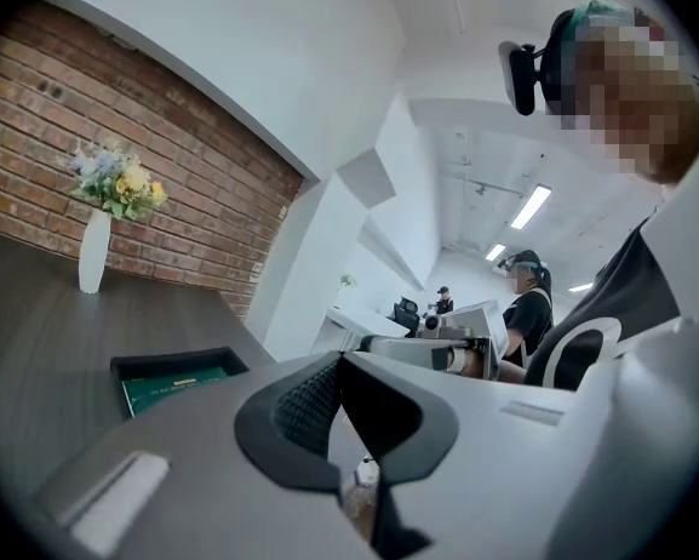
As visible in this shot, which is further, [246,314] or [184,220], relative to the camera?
[246,314]

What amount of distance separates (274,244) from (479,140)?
2506mm

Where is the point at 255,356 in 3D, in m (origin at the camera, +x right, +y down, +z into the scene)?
(-0.253, 0.213, 0.441)

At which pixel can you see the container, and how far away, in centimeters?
(178,359), 20.1 centimeters

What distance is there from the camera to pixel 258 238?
2.563 feet

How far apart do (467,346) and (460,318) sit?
4.2cm

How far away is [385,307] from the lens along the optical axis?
2.907 meters

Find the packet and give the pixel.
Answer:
[173,387]

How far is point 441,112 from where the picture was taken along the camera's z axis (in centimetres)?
76.0

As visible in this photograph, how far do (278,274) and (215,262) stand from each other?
0.286 metres

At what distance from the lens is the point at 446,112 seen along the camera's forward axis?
74.6 cm

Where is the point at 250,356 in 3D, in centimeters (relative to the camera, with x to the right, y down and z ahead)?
(-26.2, 21.0, 43.2)

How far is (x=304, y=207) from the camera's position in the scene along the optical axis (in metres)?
0.812

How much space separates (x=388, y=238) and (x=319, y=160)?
100.7 centimetres

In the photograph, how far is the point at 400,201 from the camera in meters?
1.544

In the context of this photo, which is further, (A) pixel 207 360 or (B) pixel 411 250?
(B) pixel 411 250

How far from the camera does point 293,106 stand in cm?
51.2

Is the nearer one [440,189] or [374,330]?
[374,330]

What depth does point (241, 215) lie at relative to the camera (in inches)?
26.32
